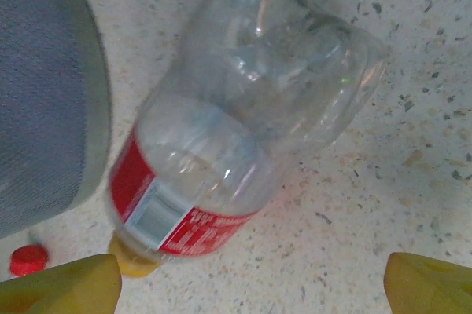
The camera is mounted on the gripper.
1. Under 19 cm from my fingertips to the small red cap at pixel (x=27, y=260)?
no
